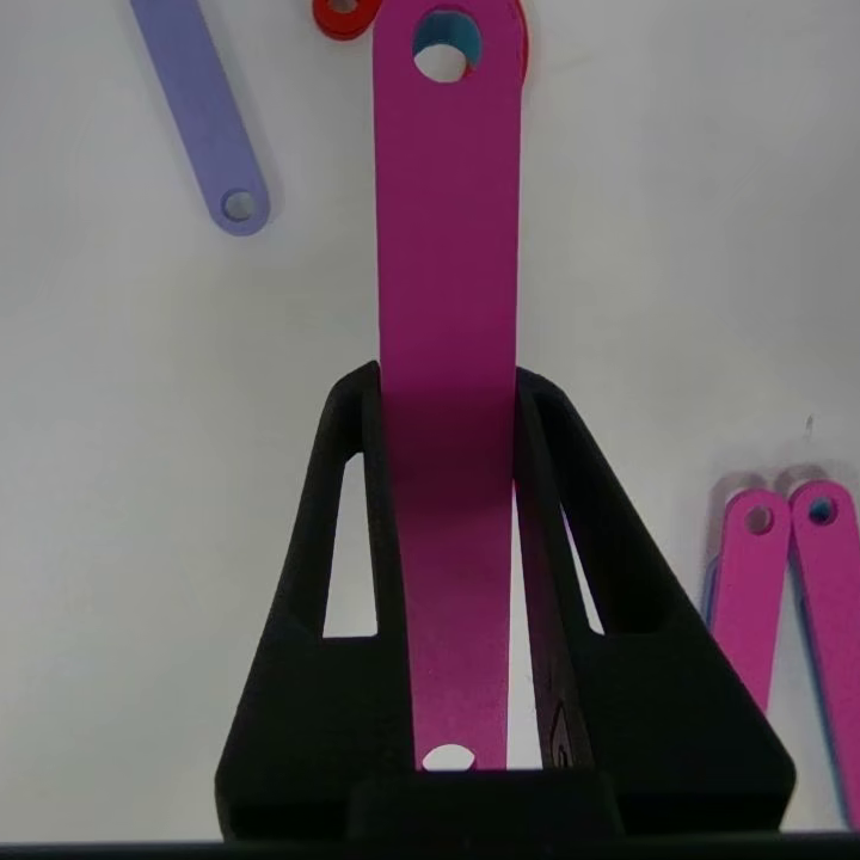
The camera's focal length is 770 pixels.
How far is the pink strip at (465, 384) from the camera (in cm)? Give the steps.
True size ~ 2.1 cm
Opposite edges: (381, 384), (515, 384)
Size in pixels = 515 - 381 = 134 px
Distance = focal length * true size / size in pixels = 770 * 2.1 / 134 = 12.1 cm
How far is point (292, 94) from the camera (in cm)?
23.3
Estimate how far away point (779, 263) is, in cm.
23.9
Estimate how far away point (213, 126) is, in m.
0.23
